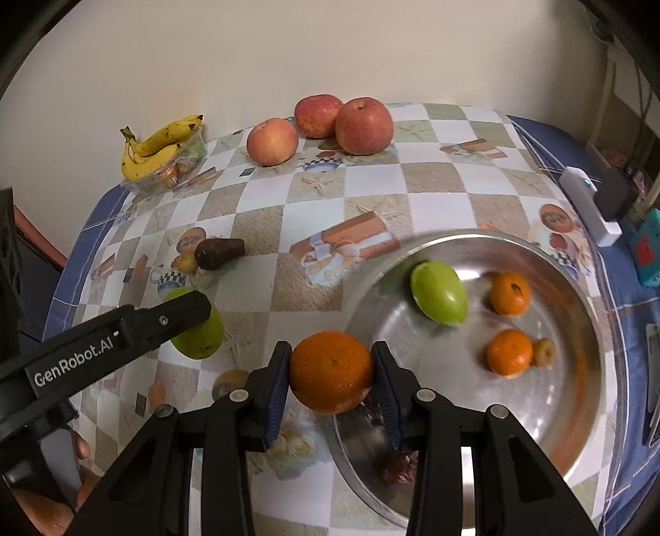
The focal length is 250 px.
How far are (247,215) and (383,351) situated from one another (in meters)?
0.233

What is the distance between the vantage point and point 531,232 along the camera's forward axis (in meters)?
0.192

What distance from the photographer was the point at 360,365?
0.336ft

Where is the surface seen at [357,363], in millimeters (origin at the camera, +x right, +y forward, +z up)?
(12, 102, -34)

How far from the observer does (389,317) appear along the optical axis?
0.193m

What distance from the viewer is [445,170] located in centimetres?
24.7

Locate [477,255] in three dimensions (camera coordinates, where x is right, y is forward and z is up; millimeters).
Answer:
(125, 186, 23)

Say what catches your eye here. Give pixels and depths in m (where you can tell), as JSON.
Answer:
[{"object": "orange", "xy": [331, 371], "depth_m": 0.099}, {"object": "small brownish fruit", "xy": [543, 351]}, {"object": "dark brown fruit", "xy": [218, 254], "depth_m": 0.237}, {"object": "tray", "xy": [577, 289]}]

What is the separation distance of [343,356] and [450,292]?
101mm

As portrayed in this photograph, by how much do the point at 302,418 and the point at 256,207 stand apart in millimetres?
228

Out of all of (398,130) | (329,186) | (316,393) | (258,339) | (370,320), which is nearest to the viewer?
(316,393)

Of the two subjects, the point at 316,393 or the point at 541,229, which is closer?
the point at 316,393

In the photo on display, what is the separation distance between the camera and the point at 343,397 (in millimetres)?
98

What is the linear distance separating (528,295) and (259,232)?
10.37 inches

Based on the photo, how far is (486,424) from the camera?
6.1 centimetres

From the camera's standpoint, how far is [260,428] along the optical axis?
0.223 feet

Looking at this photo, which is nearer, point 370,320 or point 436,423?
point 436,423

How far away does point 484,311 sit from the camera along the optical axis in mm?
181
